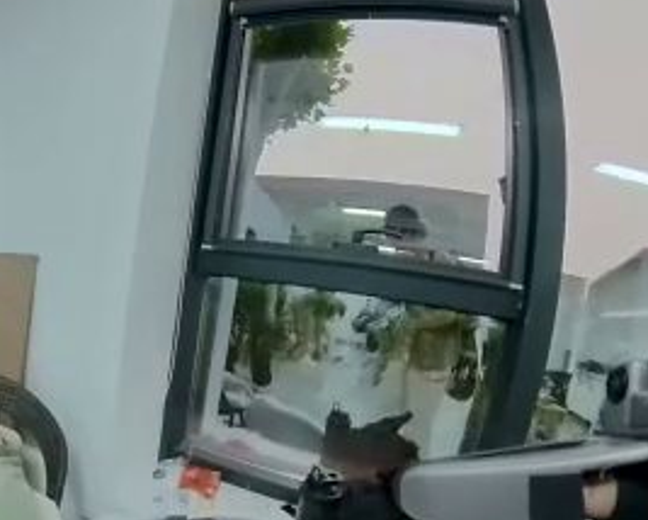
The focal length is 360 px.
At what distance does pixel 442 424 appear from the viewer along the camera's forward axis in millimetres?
1113

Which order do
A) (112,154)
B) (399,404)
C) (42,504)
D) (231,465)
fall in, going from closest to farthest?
(42,504) < (112,154) < (231,465) < (399,404)

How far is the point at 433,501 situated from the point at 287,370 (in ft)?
3.61

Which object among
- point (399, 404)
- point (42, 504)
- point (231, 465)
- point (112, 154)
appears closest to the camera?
point (42, 504)

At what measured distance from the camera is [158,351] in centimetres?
89.1

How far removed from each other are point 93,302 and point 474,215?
3.239ft

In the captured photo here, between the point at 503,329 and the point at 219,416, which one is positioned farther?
the point at 219,416

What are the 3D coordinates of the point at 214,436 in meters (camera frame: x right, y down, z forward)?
(-0.368, 0.635, 1.183)

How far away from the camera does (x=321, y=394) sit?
3.841 ft

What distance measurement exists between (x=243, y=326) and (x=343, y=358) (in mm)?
346

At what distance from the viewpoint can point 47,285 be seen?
78.3 cm

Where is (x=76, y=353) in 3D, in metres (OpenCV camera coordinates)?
(-0.606, 0.219, 0.746)

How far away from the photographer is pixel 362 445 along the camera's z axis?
120.2 cm

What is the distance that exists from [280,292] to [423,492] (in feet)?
3.55

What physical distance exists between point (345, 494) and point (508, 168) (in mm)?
894

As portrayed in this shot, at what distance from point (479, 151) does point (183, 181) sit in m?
0.79

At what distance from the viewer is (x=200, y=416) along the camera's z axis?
1.15 m

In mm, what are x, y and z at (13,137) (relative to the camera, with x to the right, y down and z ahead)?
(-906, -444, 870)

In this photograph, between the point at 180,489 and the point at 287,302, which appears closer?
the point at 180,489

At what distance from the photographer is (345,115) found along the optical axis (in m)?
1.08

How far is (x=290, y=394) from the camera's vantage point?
1.18 m

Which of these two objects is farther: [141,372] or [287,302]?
[287,302]

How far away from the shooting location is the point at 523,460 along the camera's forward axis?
0.12m
